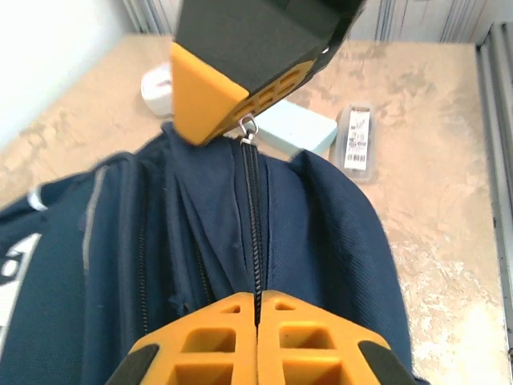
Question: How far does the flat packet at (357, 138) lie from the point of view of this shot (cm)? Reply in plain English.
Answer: Roughly 39.4 cm.

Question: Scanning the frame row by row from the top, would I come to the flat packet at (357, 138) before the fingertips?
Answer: Yes.

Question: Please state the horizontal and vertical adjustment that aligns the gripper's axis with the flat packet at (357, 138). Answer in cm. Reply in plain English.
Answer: Shift 12.4 cm to the right and 4.1 cm down.

